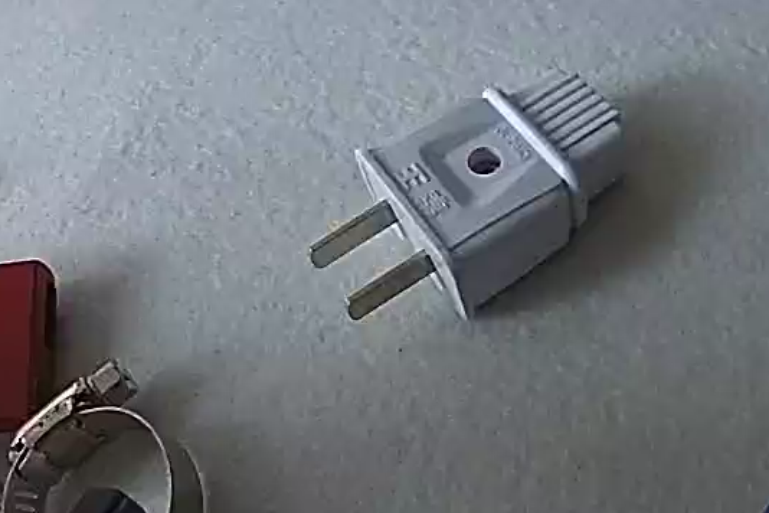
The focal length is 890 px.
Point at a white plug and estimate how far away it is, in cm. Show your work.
Position in the image: (486, 188)
Edge pixels: (423, 129), (526, 273)
Apparent size = √((526 - 423)² + (273 - 129)²) = 177 px
Physical size ≈ 3.0 cm
Depth = focal length × physical size / apparent size = 890 × 3.0 / 177 = 15.1 cm
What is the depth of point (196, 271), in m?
0.168
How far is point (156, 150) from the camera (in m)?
0.186
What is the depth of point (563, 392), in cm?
14.3
